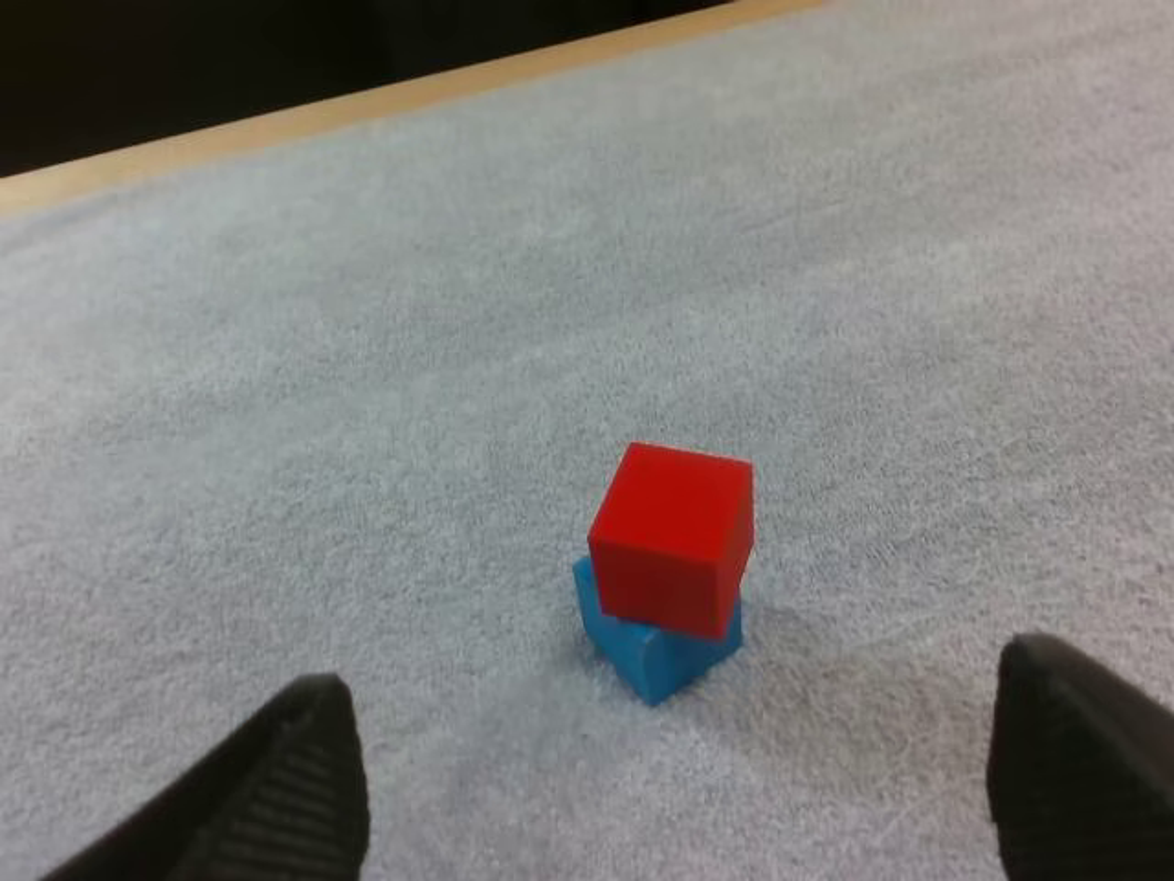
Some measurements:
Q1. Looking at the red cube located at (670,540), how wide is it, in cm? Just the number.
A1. 3.4

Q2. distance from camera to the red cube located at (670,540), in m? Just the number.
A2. 0.224

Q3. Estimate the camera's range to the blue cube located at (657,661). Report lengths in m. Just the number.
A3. 0.257

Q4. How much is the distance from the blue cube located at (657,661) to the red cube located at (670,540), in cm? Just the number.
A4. 4.5

